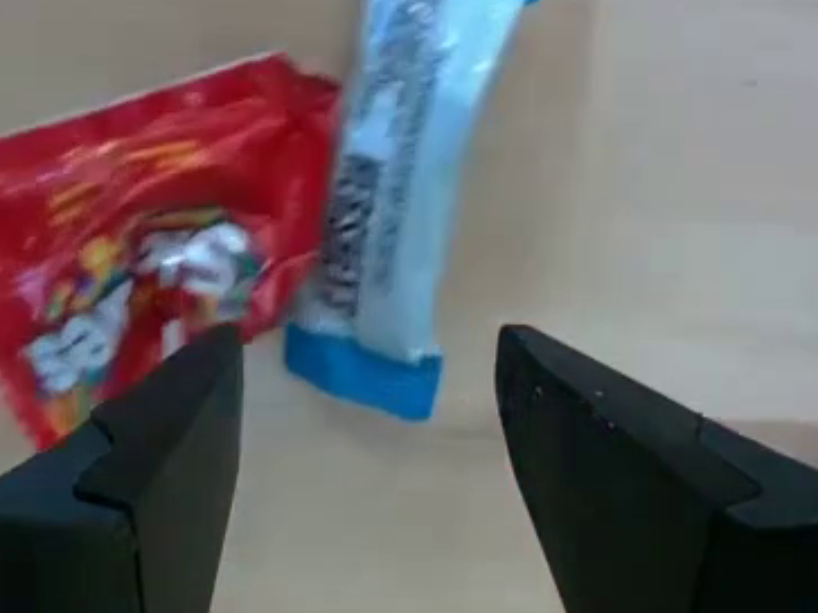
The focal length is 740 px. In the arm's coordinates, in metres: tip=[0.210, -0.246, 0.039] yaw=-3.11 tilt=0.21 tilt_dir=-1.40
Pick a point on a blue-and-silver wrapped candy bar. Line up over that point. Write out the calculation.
Blue-and-silver wrapped candy bar: pixel (411, 181)
Spot straight below the gripper: (382, 318)
Error right in the image ≈ 0.005 m
Error up in the image ≈ 0.026 m
Image right, in the arm's axes = (cos(yaw), sin(yaw)) = (cos(-3.11), sin(-3.11)) = (-1.000, -0.032)
Image up, in the arm's axes = (-sin(yaw), cos(yaw)) = (0.032, -1.000)
Move = error right × image right + error up × image up = 0.005 × (-1.000, -0.032) + 0.026 × (0.032, -1.000) = (-0.004, -0.026) m
Target = tip + move = (0.210, -0.246) + (-0.004, -0.026) = (0.206, -0.272) m
Distance to move = √((-0.004)² + (-0.026)²) = 0.026 m
Already lined up (within 0.02 m)? 0.026 ≥ 0.02, so no
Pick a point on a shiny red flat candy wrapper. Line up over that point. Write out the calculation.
Shiny red flat candy wrapper: pixel (134, 258)
Spot straight below the gripper: (382, 318)
Error right in the image ≈ -0.046 m
Error up in the image ≈ 0.011 m
Image right, in the arm's axes = (cos(yaw), sin(yaw)) = (cos(-3.11), sin(-3.11)) = (-1.000, -0.032)
Image up, in the arm's axes = (-sin(yaw), cos(yaw)) = (0.032, -1.000)
Move = error right × image right + error up × image up = -0.046 × (-1.000, -0.032) + 0.011 × (0.032, -1.000) = (0.046, -0.010) m
Target = tip + move = (0.210, -0.246) + (0.046, -0.010) = (0.256, -0.256) m
Distance to move = √(0.046² + (-0.010)²) = 0.047 m
Already lined up (within 0.02 m)? 0.047 ≥ 0.02, so no
